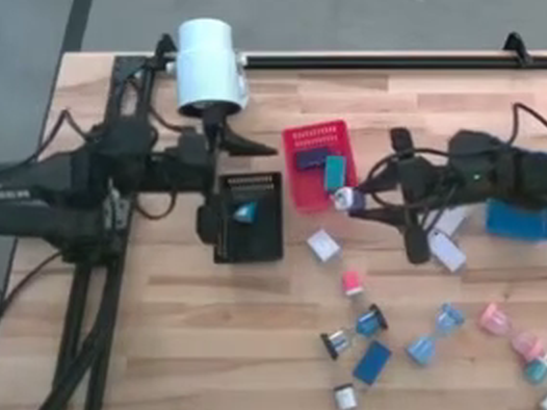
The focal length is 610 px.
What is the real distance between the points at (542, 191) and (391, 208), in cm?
19.7
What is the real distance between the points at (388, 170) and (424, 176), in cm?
7.3
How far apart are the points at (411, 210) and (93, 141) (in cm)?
41.5
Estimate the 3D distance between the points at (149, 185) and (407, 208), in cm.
34.5
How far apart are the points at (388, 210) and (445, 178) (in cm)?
9.0
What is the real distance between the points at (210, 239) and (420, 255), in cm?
27.4
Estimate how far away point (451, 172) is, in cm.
83.4
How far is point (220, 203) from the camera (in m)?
0.781
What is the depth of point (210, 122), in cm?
82.1
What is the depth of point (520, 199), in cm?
79.4
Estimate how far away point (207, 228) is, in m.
0.766
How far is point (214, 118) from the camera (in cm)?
82.3
